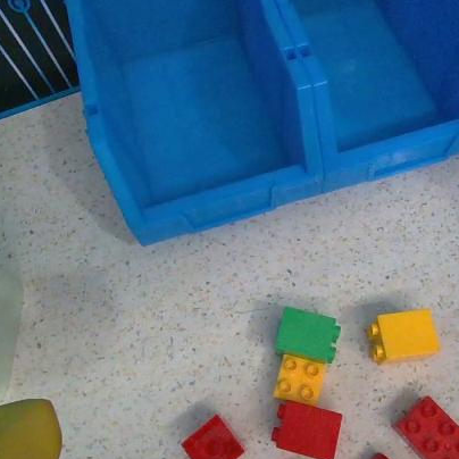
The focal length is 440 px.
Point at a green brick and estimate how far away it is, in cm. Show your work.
Pixel: (307, 334)
Edges: (278, 329), (334, 341)
Apparent span = sqrt((334 - 278)**2 + (341 - 329)**2) = 57 px
Real span ~ 4.0 cm
Depth = focal length * real span / apparent span = 440 * 4.0 / 57 = 30.9 cm
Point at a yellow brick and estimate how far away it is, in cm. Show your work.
Pixel: (299, 382)
Edges: (278, 374), (320, 385)
Apparent span = sqrt((320 - 278)**2 + (385 - 374)**2) = 43 px
Real span ~ 3.1 cm
Depth = focal length * real span / apparent span = 440 * 3.1 / 43 = 31.7 cm
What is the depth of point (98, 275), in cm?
37.5
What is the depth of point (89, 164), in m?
0.417
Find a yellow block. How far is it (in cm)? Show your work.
Pixel: (402, 336)
Edges: (370, 341), (435, 331)
Apparent span = sqrt((435 - 370)**2 + (341 - 331)**2) = 66 px
Real span ~ 4.6 cm
Depth = focal length * real span / apparent span = 440 * 4.6 / 66 = 30.7 cm
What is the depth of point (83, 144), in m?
0.426
